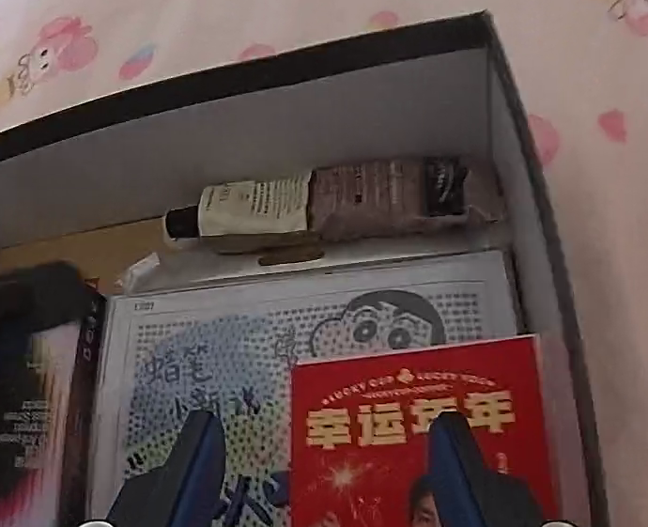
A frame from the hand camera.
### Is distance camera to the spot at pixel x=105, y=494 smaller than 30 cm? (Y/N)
Y

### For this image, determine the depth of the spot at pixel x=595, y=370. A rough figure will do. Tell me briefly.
From the lens, the spot at pixel x=595, y=370 is about 21 cm away.

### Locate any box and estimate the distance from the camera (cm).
x=507, y=122, 18 cm

